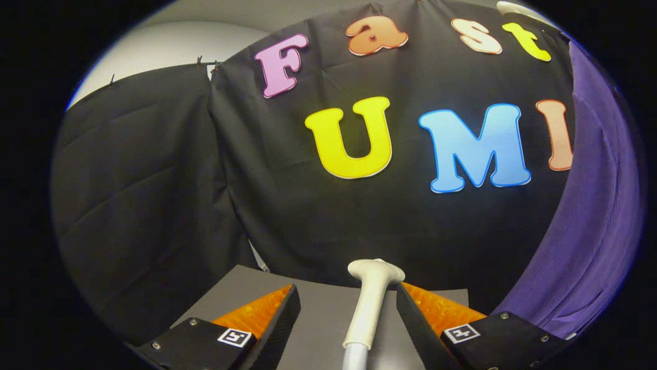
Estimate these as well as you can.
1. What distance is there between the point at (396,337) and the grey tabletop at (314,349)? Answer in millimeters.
Approx. 119mm
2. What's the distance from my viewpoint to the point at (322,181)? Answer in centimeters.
Approx. 75.6cm
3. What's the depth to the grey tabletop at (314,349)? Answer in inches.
Approx. 7.8in
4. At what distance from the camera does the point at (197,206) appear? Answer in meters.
Approx. 0.783m
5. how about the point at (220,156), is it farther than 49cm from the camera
Yes
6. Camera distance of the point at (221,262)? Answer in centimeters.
Approx. 82.7cm
